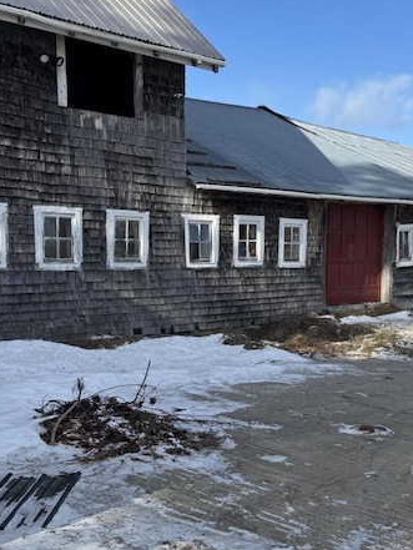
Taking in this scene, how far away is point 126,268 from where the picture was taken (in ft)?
43.1

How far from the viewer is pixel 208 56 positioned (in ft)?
44.6

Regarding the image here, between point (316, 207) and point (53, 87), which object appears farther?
point (316, 207)

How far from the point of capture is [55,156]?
39.8 feet

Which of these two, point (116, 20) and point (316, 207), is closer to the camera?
point (116, 20)

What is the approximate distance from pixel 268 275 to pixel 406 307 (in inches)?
188

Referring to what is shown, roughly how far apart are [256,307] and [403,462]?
9.14 meters

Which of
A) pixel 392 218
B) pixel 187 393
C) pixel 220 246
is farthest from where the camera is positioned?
pixel 392 218

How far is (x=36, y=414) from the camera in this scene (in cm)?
720

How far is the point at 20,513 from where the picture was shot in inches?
186

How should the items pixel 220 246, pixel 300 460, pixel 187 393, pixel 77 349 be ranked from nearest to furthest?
pixel 300 460, pixel 187 393, pixel 77 349, pixel 220 246

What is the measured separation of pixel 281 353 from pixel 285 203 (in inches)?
178

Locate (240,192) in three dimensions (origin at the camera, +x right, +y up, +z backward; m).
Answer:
(0.72, 1.75, -14.69)

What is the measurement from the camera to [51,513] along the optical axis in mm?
4735

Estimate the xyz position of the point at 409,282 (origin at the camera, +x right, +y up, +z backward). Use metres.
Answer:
(5.44, -0.20, -18.31)

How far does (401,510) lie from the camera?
16.3ft

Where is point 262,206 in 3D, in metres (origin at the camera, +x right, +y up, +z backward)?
(1.25, 1.51, -15.26)

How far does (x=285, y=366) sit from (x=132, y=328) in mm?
3270

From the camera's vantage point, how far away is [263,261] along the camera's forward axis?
15354 millimetres

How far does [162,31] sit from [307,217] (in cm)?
543

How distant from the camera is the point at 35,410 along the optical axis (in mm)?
7287

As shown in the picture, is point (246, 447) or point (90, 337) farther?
point (90, 337)

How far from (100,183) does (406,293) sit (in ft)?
30.6
